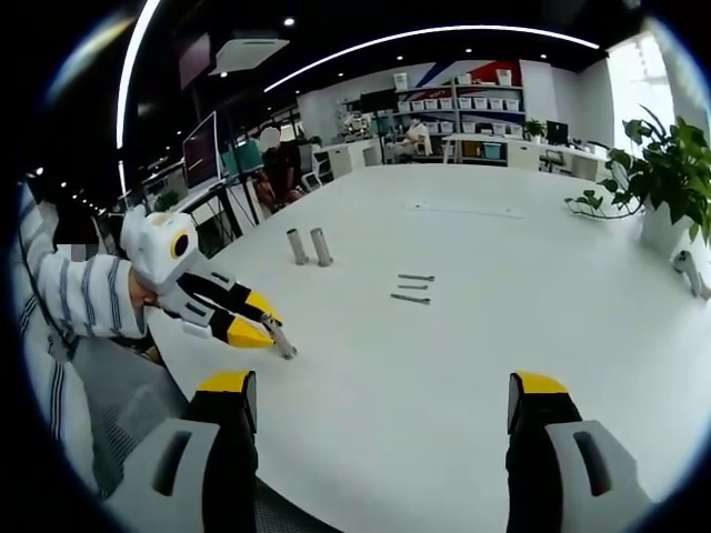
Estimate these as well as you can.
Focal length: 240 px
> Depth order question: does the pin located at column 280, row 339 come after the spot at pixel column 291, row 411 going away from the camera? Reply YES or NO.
YES
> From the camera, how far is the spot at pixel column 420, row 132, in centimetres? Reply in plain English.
Seen from the camera, the spot at pixel column 420, row 132 lies at a depth of 389.9 centimetres.
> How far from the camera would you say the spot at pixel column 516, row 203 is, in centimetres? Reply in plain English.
The estimated depth of the spot at pixel column 516, row 203 from the camera is 50.3 centimetres.
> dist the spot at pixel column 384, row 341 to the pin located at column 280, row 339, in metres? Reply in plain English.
The distance of the spot at pixel column 384, row 341 from the pin located at column 280, row 339 is about 0.113 metres.
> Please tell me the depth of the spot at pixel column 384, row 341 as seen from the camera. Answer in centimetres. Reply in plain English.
The estimated depth of the spot at pixel column 384, row 341 from the camera is 24.8 centimetres.
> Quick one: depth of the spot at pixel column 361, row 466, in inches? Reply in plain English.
Seen from the camera, the spot at pixel column 361, row 466 lies at a depth of 5.5 inches.
